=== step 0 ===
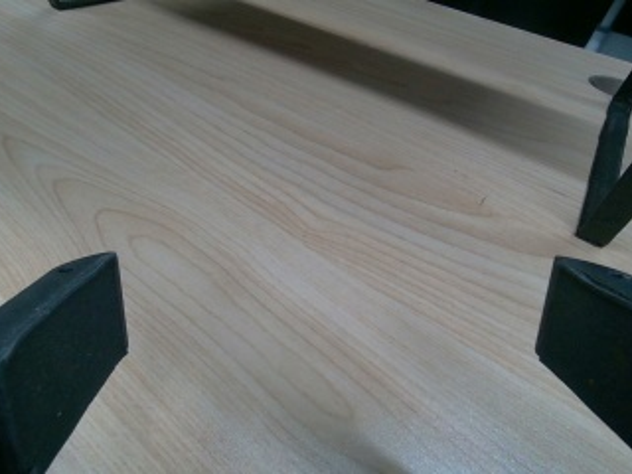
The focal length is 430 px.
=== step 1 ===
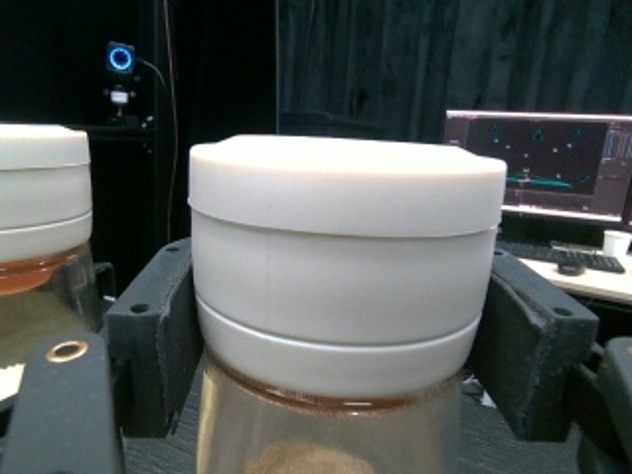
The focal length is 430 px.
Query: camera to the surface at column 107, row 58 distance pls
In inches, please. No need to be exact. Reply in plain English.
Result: The camera is 42 inches from the surface at column 107, row 58.
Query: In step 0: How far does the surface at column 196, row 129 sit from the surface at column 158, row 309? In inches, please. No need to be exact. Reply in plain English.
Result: Around 4 inches.
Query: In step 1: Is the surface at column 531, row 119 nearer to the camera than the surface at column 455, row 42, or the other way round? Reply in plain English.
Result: The surface at column 531, row 119 is closer to the camera.
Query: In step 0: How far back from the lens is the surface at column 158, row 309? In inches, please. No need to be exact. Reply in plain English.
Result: About 5 inches from the camera.
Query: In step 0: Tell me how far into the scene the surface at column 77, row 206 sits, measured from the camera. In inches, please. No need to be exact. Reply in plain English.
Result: It's roughly 6 inches from the lens.
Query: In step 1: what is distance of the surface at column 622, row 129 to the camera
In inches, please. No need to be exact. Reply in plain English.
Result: It's 67 inches away.
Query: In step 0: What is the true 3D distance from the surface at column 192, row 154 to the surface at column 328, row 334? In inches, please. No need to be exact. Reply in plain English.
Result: Estimated: 4 inches.
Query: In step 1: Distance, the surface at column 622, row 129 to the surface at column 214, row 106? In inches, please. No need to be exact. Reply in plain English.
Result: roughly 61 inches
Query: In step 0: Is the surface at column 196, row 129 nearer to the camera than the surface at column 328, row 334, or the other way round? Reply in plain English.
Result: The surface at column 328, row 334 is nearer the lens.
